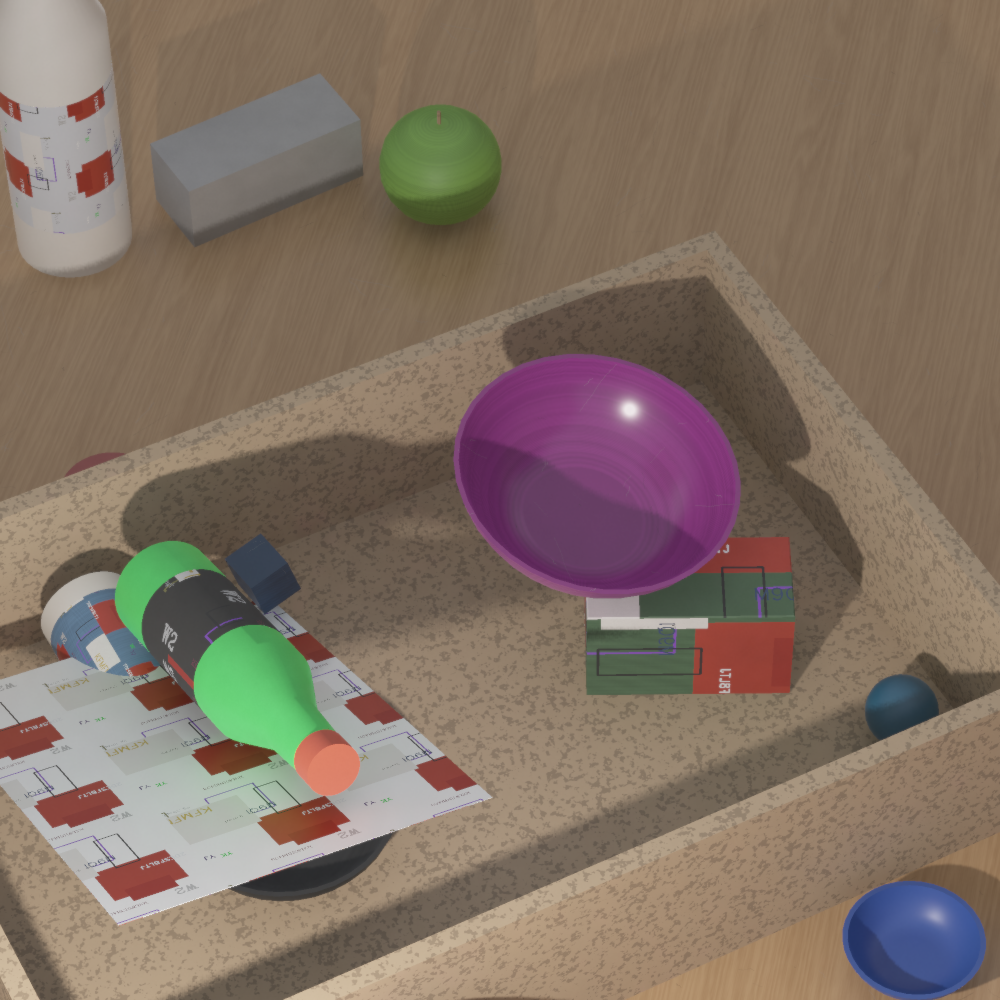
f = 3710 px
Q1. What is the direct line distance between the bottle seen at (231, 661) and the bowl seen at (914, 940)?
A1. About 42 centimetres apart.

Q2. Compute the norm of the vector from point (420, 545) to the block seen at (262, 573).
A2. ~16 centimetres

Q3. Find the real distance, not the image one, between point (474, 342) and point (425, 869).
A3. Around 33 centimetres, point to point.

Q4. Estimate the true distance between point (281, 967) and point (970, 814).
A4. 40 centimetres

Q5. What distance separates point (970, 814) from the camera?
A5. The depth is 210 centimetres.

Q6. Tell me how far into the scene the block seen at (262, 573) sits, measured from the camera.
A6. Close to 215 centimetres.

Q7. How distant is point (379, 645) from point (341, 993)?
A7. Around 35 centimetres.

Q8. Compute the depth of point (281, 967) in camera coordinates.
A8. Estimated at 207 centimetres.

